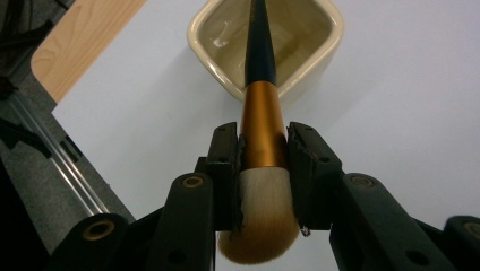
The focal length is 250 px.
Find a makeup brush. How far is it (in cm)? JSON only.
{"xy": [253, 245], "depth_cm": 8.1}
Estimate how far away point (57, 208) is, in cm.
108.2
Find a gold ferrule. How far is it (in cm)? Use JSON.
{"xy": [262, 130], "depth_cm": 9.8}
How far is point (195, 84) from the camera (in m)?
0.277
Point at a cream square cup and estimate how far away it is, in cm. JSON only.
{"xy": [215, 27], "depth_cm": 18.5}
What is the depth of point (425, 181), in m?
0.234
